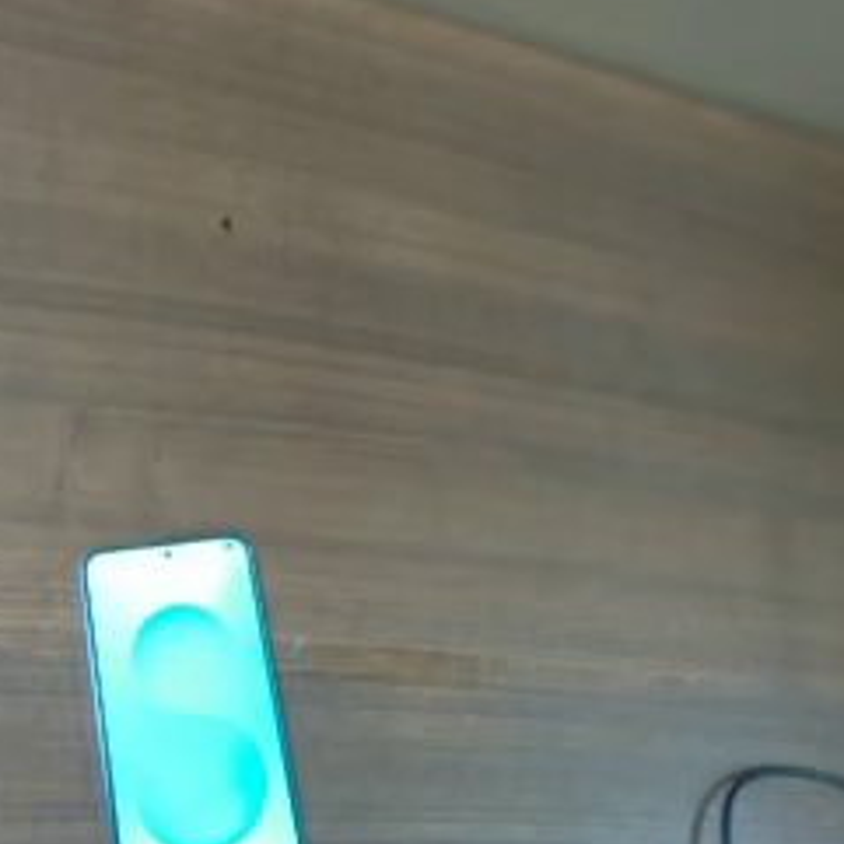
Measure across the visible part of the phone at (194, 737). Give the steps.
Physical span ≈ 6.9 cm
Edge pixels: (101, 752), (281, 725)
Span in pixels = √((281 - 101)² + (752 - 725)²) = 182 px
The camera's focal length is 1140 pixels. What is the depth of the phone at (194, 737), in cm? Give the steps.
Distance from the camera = focal length × physical span / span in pixels = 1140 × 6.9 / 182 = 43.2 cm
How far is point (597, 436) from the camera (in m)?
0.59
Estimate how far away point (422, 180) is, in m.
0.62
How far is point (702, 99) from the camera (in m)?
0.75
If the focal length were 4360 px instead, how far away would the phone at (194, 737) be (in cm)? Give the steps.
Distance from the camera = focal length × physical span / span in pixels = 4360 × 6.9 / 182 = 165.3 cm
